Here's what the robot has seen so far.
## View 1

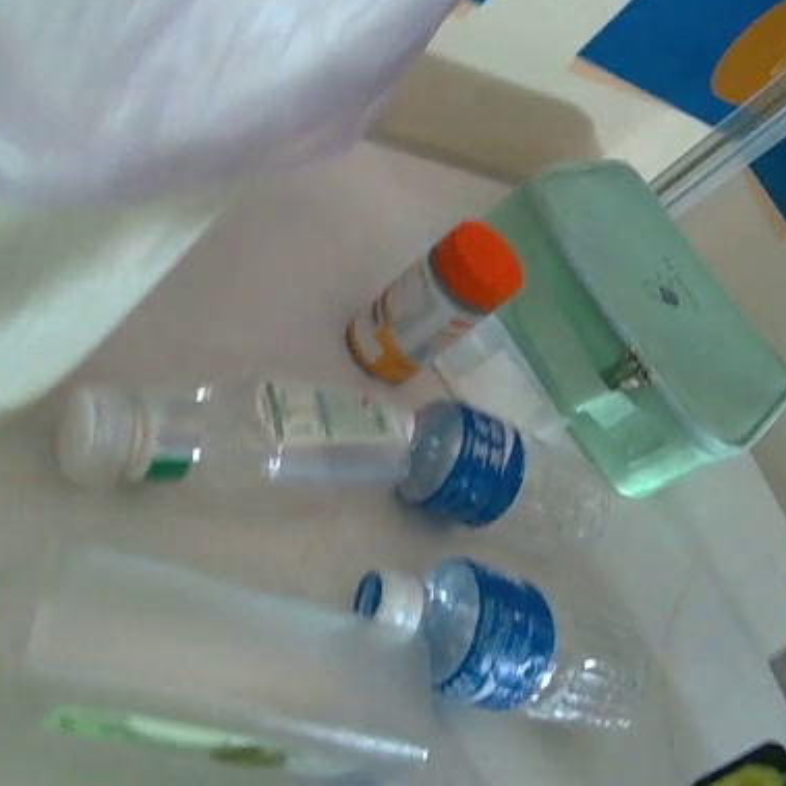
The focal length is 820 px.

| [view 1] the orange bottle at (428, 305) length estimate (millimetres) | 119 |
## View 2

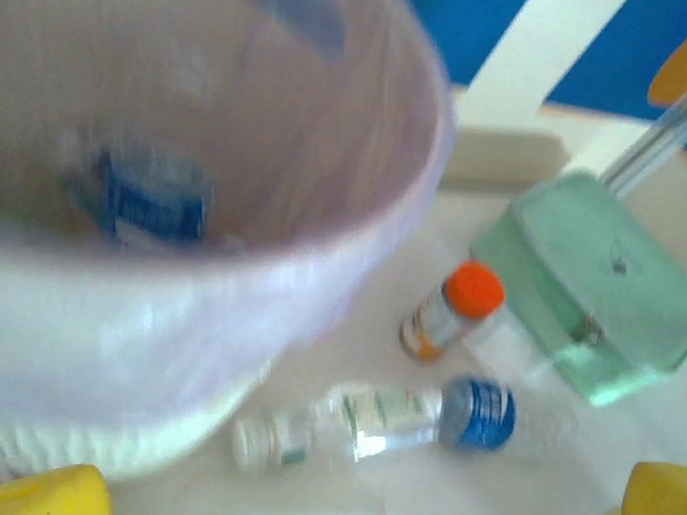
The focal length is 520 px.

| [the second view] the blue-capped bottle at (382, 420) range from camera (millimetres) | 402 |
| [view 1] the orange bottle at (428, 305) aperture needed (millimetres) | 49 |
